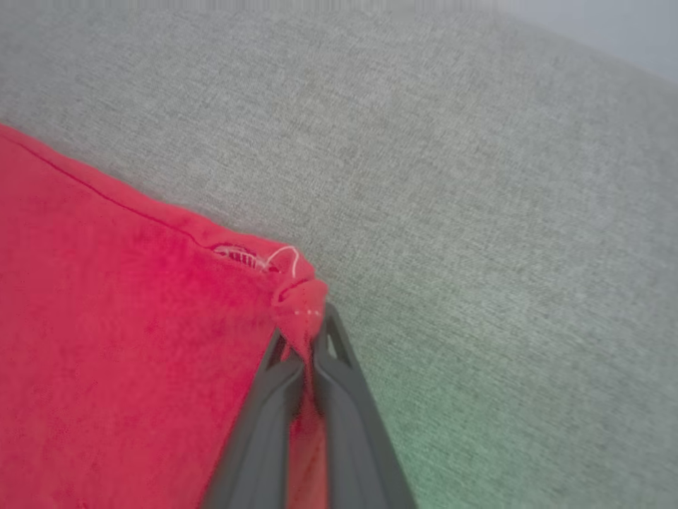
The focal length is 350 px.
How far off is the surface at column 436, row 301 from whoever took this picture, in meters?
0.134 meters
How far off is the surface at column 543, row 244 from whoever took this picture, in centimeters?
14.6 centimeters
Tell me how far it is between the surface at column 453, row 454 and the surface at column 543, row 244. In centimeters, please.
8.7 centimeters
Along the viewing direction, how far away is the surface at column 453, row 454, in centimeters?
12.0 centimeters
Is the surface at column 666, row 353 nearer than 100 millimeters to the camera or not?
no
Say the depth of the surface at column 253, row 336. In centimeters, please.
11.0 centimeters
